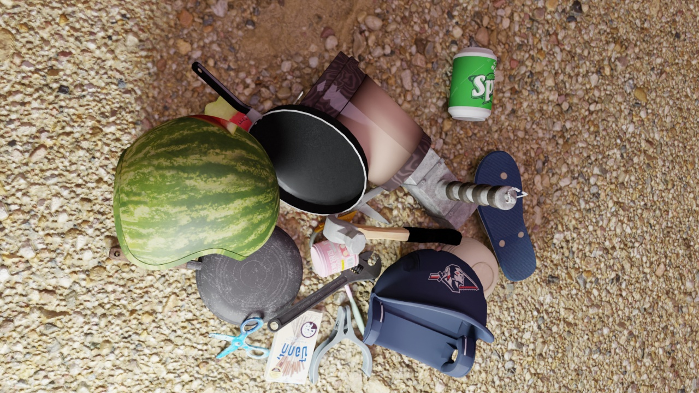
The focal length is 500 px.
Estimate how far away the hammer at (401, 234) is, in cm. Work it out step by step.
Opposite edges: (323, 228), (460, 243)
Physical span across the line of sight ~ 27.3 cm
Apparent span = sqrt((460 - 323)**2 + (243 - 228)**2) = 138 px
Distance from the camera = focal length * physical span / apparent span = 500 * 27.3 / 138 = 98.9 cm
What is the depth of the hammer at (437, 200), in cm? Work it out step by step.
Opposite edges: (414, 169), (472, 214)
Physical span across the line of sight ~ 13.4 cm
Apparent span = sqrt((472 - 414)**2 + (214 - 169)**2) = 73 px
Distance from the camera = focal length * physical span / apparent span = 500 * 13.4 / 73 = 91.8 cm
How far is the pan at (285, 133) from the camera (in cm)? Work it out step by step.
Opposite edges: (192, 64), (360, 201)
Physical span across the line of sight ~ 36.8 cm
Apparent span = sqrt((360 - 192)**2 + (201 - 64)**2) = 217 px
Distance from the camera = focal length * physical span / apparent span = 500 * 36.8 / 217 = 84.8 cm
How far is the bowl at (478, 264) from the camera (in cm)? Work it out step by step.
Opposite edges: (446, 245), (490, 294)
Physical span across the line of sight ~ 14.5 cm
Apparent span = sqrt((490 - 446)**2 + (294 - 245)**2) = 66 px
Distance from the camera = focal length * physical span / apparent span = 500 * 14.5 / 66 = 109.8 cm
